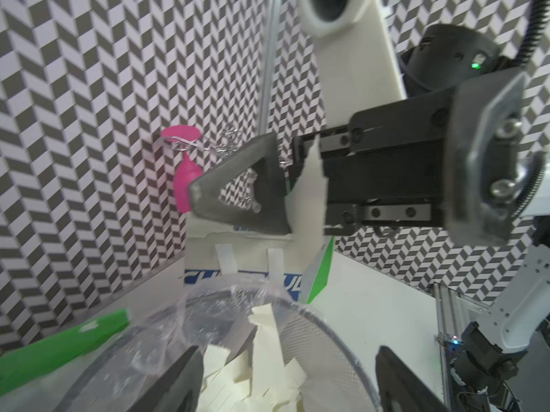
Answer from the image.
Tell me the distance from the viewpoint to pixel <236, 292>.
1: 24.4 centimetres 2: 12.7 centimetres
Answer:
1
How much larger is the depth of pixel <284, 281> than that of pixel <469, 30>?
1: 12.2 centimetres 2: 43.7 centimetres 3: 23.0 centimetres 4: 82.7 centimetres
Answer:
3
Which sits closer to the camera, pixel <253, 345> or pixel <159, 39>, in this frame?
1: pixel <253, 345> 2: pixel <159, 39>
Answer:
1
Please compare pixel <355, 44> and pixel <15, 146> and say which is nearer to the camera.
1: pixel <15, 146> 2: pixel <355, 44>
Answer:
2
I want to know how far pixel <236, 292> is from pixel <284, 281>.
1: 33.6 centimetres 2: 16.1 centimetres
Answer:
2
